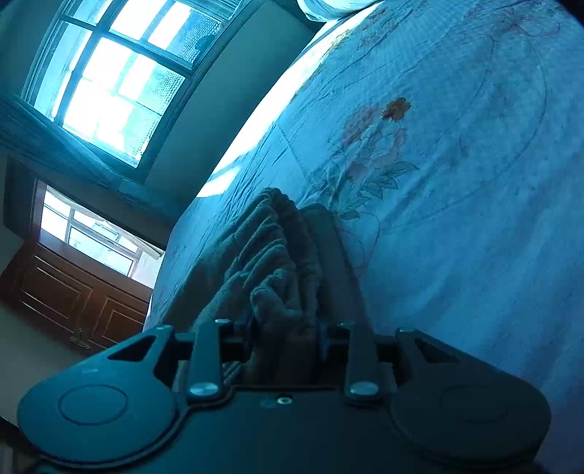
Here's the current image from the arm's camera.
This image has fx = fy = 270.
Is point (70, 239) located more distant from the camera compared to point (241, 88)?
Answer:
Yes
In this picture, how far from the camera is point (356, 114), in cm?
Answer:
26.8 cm
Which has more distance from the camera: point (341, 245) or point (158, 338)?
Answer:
Point (341, 245)
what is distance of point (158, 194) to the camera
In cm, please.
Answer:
180.3 cm
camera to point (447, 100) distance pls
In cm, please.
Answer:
15.8 cm
